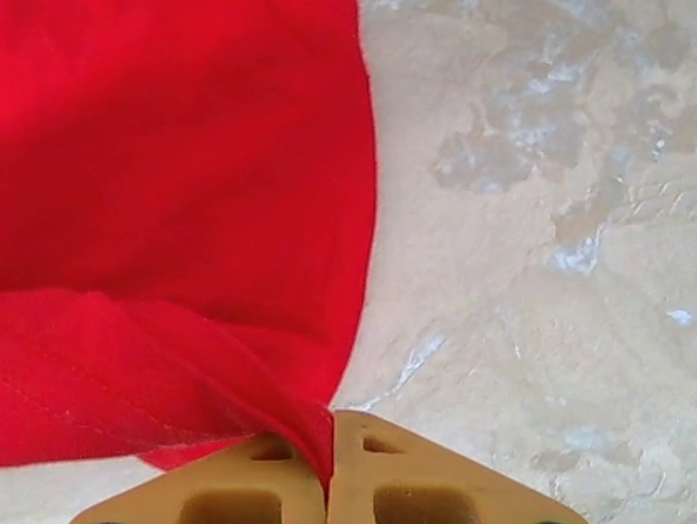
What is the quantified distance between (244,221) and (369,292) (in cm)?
5.4

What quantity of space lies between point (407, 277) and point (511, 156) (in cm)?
6.1

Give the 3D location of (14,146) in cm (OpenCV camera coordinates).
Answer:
(-12.2, -4.2, 23.2)

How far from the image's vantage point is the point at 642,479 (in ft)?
0.86

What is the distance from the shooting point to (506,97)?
0.823ft

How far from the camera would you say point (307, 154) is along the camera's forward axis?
0.801 ft

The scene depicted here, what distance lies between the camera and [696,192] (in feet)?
0.84

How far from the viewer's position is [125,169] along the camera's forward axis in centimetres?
23.8

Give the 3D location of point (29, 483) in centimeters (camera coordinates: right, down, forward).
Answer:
(-11.9, 8.2, 24.7)

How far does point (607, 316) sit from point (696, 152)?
0.07 meters

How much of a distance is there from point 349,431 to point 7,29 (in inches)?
8.66

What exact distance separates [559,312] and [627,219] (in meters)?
0.04

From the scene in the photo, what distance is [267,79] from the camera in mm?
240

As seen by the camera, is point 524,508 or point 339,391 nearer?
point 524,508

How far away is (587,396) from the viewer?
259 millimetres

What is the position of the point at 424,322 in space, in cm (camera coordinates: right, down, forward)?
(2.9, 2.3, 25.4)

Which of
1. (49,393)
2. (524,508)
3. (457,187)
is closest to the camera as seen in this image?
(524,508)

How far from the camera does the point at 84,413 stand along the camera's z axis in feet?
0.73

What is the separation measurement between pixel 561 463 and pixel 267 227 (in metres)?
0.14

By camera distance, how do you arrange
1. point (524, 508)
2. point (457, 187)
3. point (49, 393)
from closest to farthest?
point (524, 508) → point (49, 393) → point (457, 187)

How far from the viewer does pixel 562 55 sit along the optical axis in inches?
9.90

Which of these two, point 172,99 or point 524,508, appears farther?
point 172,99
